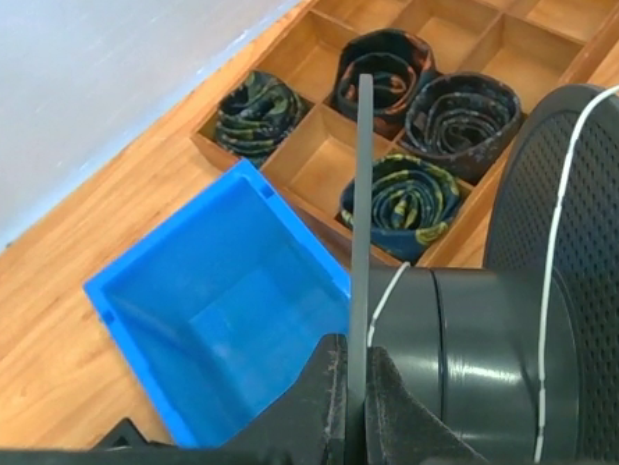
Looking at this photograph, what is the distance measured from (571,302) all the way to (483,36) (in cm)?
43.2

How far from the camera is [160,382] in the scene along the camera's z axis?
399 mm

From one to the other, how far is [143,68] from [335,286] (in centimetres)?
34.9

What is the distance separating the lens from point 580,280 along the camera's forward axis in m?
0.159

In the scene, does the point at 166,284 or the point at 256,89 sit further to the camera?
the point at 256,89

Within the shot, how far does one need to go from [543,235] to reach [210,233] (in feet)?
1.057

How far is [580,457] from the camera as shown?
0.497 feet

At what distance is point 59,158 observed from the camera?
0.630m

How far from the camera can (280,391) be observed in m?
0.484

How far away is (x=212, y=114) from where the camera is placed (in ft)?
1.881

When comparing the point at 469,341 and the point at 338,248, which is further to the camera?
the point at 338,248

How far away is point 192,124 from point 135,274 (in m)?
0.236

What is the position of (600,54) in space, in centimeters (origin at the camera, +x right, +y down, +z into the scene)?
(26.2, -16.0, 53.2)

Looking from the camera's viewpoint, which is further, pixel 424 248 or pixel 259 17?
pixel 259 17

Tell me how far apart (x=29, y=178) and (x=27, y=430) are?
245 mm

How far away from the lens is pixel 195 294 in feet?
1.694

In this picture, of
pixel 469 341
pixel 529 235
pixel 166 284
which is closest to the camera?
pixel 469 341

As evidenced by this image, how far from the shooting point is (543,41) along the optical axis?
533 mm

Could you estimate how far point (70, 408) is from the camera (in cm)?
53.1

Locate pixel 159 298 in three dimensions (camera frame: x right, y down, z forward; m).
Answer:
(-0.120, 0.054, 0.491)

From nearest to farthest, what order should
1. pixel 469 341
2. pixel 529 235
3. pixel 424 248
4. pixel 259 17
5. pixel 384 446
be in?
pixel 384 446 < pixel 469 341 < pixel 529 235 < pixel 424 248 < pixel 259 17

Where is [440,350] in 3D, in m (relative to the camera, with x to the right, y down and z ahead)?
(0.037, 0.033, 0.165)

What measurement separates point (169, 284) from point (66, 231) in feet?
0.643
